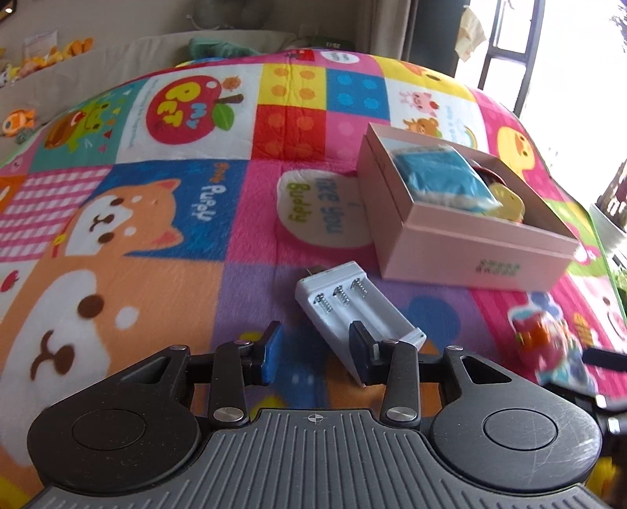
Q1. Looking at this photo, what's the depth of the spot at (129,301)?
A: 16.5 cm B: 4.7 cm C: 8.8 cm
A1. A: 16.5 cm

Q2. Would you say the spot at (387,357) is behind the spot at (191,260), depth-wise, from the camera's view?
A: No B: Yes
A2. A: No

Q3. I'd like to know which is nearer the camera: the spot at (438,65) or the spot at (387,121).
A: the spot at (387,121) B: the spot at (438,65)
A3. A: the spot at (387,121)

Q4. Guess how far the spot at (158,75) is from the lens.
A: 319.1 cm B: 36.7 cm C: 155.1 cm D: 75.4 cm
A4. B: 36.7 cm

